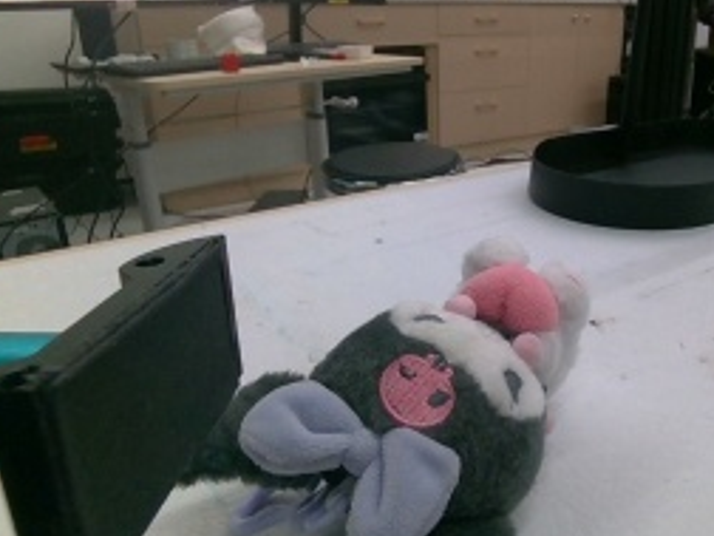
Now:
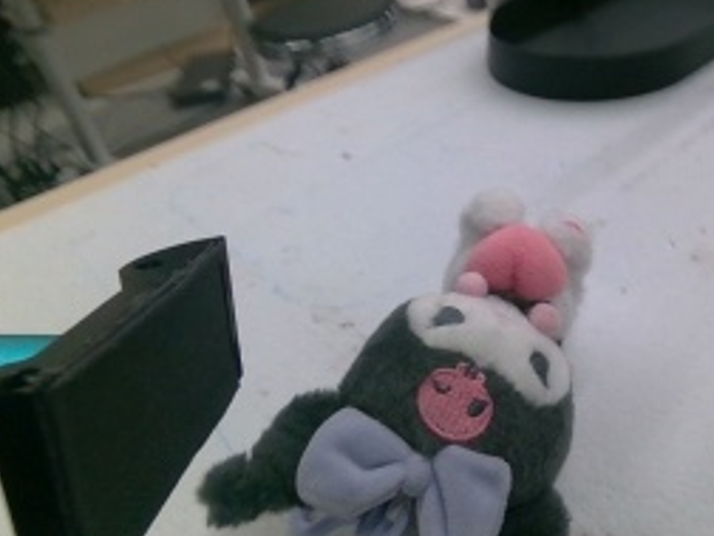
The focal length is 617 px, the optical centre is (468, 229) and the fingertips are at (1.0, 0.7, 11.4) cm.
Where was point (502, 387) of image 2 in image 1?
[468, 384]
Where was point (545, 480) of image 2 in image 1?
[499, 499]
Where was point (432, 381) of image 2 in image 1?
[398, 365]
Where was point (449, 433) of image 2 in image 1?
[405, 417]
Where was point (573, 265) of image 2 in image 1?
[567, 313]
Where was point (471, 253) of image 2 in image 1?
[467, 283]
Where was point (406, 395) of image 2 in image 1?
[370, 373]
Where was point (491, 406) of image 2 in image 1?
[453, 400]
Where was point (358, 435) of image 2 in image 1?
[313, 398]
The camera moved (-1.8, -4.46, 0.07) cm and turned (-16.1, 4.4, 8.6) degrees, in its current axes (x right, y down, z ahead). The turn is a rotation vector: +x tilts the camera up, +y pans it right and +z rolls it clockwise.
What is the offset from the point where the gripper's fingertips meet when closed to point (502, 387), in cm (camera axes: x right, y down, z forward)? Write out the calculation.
Match in image 1: (468, 384)
Lens distortion: small
Corrected for the turn = (468, 384) rotated by (16.1, -4.4, -8.6) degrees = (431, 210)
Shift in y = 210 − 387 = -177 px
Pixels from centre = 210 − 229 = -19 px
Depth = (focal length × move down − pixels from centre × move ahead) ÷ shift = (617 × (-4.46) − (-19) × 0.07) ÷ (-177) = (-2751.82 − (-1.33)) ÷ (-177) = -2750.49 ÷ (-177) = 15.5 cm
Right of the camera = (x − centre x) × depth ÷ focal length = (502 − 468) × 15.5 ÷ 617 = 0.9 cm
Down from the camera = (y − centre y) × depth ÷ focal length = (387 − 229) × 15.5 ÷ 617 = 4.0 cm
Offset = (right, down, depth) − fingertips = (0.9, 4.0, 15.5) − (1.0, 0.7, 11.4) = (-0.1, 3.3, 4.1) cm
Between the fingers? no
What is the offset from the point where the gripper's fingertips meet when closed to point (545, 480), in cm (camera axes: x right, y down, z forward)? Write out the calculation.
Match in image 1: (499, 499)
Lens distortion: small
Corrected for the turn = (499, 499) rotated by (16.1, -4.4, -8.6) degrees = (475, 307)
Shift in y = 307 − 480 = -173 px
Pixels from centre = 307 − 229 = 78 px
Depth = (focal length × move down − pixels from centre × move ahead) ÷ shift = (617 × (-4.46) − 78 × 0.07) ÷ (-173) = (-2751.82 − 5.46) ÷ (-173) = -2757.28 ÷ (-173) = 15.9 cm
Right of the camera = (x − centre x) × depth ÷ focal length = (545 − 468) × 15.9 ÷ 617 = 2.0 cm
Down from the camera = (y − centre y) × depth ÷ focal length = (480 − 229) × 15.9 ÷ 617 = 6.5 cm
Offset = (right, down, depth) − fingertips = (2.0, 6.5, 15.9) − (1.0, 0.7, 11.4) = (1.0, 5.8, 4.5) cm
Between the fingers? no
